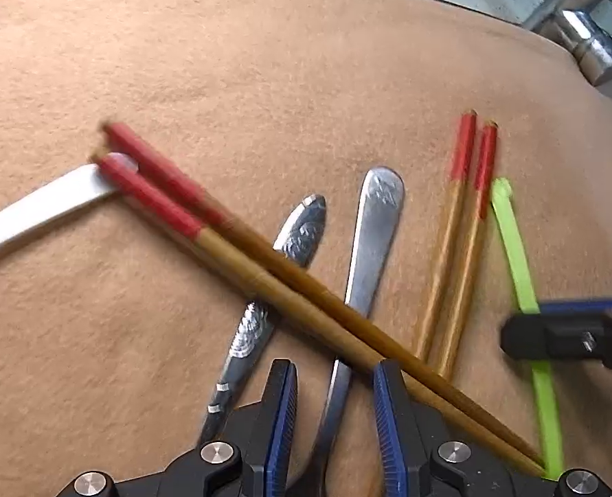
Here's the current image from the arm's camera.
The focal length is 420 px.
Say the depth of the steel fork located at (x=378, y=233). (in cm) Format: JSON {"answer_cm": 15.6}
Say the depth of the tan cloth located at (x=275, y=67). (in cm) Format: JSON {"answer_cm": 17.0}
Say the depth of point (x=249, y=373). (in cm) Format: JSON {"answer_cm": 12.5}
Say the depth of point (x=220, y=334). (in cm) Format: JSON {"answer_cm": 12.7}
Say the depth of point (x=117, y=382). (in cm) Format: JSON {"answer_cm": 11.3}
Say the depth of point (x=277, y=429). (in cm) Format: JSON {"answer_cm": 8.9}
